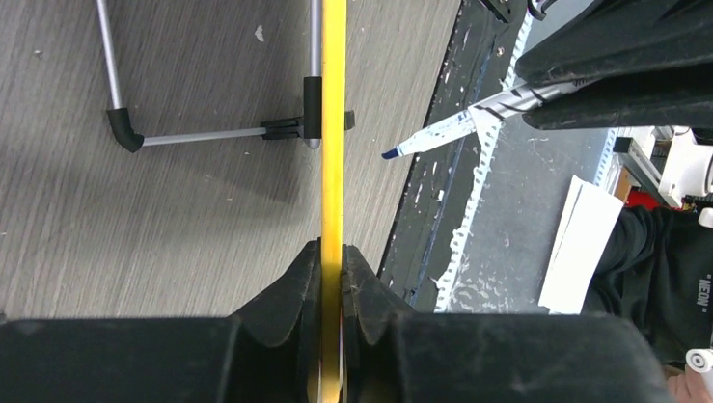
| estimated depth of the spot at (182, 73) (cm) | 25.4 |
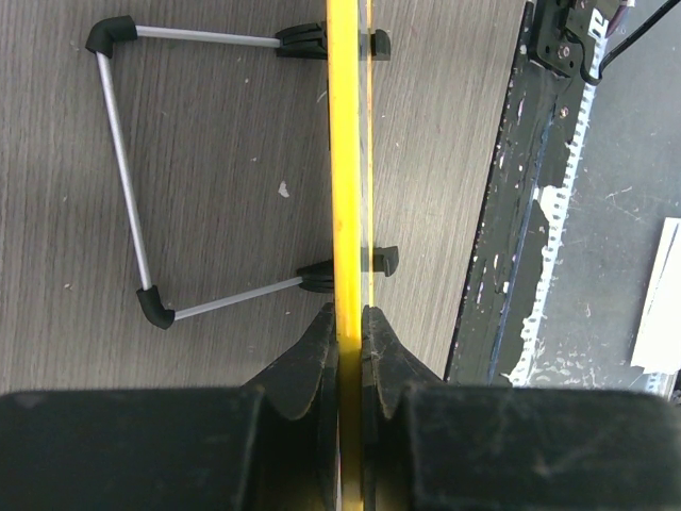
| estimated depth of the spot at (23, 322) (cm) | 23.2 |
